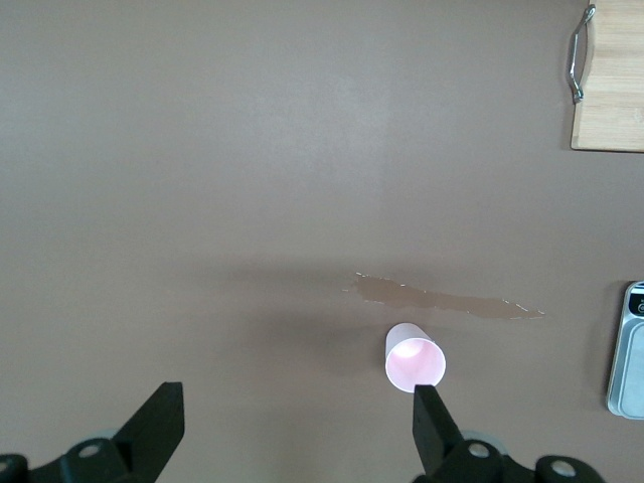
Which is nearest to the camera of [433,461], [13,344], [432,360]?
[433,461]

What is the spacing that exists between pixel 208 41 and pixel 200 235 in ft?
0.87

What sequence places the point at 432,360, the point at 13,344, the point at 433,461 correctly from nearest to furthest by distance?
the point at 433,461, the point at 432,360, the point at 13,344

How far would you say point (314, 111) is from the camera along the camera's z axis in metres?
0.54

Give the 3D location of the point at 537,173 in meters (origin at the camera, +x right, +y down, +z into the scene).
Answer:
(0.298, -0.101, 0.542)

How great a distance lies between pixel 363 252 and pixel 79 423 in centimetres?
52.6

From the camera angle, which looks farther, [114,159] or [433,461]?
[114,159]

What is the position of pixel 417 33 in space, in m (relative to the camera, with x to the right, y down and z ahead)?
(0.123, -0.283, 0.517)

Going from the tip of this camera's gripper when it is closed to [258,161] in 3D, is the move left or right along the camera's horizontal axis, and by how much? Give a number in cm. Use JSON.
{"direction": "left", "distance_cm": 8.4}

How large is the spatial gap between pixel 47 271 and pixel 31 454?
0.31 metres

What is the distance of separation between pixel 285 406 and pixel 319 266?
22.8 centimetres

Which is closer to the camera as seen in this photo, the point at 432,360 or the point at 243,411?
the point at 432,360

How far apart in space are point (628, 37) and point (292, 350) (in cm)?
62.5

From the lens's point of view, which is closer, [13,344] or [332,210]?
[332,210]

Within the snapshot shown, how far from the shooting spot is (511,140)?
536mm

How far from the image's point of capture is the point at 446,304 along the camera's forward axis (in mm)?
574

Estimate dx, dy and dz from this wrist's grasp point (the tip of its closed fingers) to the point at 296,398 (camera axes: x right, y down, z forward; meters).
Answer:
(-0.034, 0.174, 0.437)

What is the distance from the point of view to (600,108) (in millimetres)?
522

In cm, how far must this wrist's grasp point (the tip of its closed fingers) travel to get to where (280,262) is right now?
41.0

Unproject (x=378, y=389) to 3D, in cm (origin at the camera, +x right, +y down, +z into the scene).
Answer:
(8.2, 22.1, 59.6)

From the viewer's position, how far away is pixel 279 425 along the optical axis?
0.61m

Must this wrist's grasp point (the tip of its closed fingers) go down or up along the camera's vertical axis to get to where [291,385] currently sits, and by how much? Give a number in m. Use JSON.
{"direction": "down", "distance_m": 0.153}

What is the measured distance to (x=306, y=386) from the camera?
0.60m

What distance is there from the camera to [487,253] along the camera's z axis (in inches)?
22.09

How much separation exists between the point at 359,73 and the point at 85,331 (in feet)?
1.82

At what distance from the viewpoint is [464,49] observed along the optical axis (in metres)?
0.52

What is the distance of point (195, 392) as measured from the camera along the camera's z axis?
1.978ft
